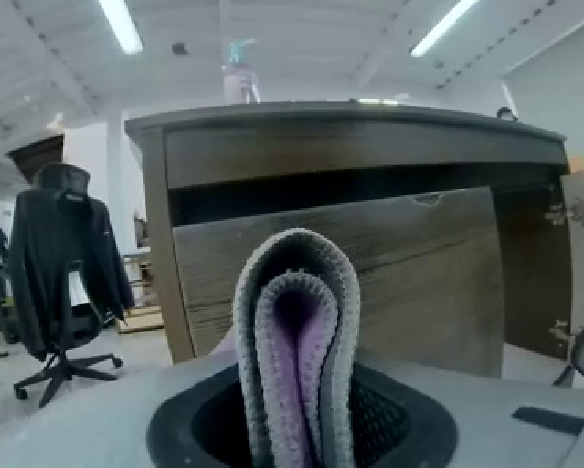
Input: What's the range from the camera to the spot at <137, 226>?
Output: 289.5 centimetres
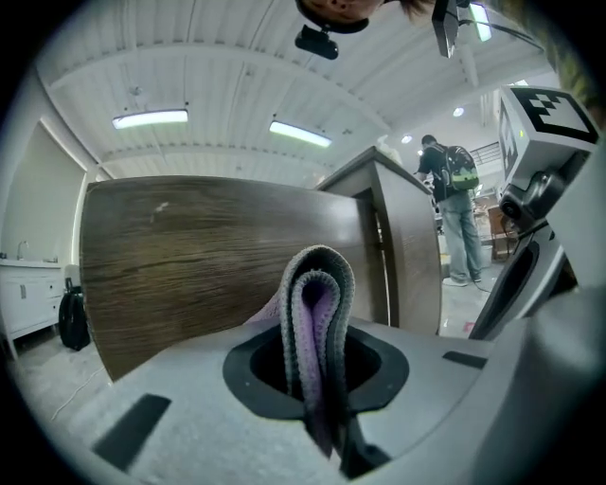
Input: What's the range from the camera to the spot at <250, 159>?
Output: 301.8 centimetres
